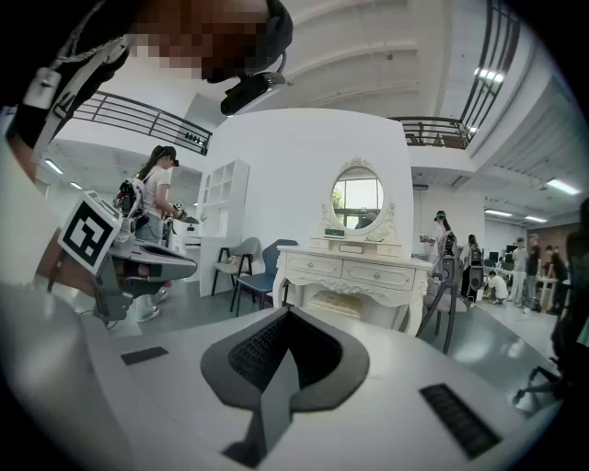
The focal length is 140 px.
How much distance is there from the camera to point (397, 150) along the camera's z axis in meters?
0.786

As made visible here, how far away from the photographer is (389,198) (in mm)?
832

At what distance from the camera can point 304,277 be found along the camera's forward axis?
31.81 inches

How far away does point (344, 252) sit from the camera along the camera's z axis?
70.6cm

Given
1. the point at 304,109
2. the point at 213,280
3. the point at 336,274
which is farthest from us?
the point at 213,280

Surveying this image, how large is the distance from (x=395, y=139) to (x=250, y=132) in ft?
5.770

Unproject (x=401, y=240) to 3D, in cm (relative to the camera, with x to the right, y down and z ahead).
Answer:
(73.6, 1.2, 79.7)

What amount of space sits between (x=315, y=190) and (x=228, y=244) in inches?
45.81

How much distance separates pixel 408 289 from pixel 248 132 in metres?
2.383

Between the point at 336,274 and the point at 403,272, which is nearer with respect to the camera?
the point at 403,272

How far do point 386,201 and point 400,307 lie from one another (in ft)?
2.452

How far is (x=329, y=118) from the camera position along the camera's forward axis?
102.3 cm

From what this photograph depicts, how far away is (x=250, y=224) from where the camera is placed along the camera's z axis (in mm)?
1532

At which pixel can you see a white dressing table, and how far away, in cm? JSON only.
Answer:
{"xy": [354, 269], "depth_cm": 66.1}

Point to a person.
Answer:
[157,198]

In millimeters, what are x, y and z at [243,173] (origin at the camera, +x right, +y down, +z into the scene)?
(-629, -835, 1618)

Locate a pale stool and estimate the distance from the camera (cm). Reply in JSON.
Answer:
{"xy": [336, 306], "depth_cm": 71.6}

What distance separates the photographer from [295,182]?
1.222 metres

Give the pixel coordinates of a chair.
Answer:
[446,286]

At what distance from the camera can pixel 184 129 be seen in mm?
1930

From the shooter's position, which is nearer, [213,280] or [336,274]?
[336,274]
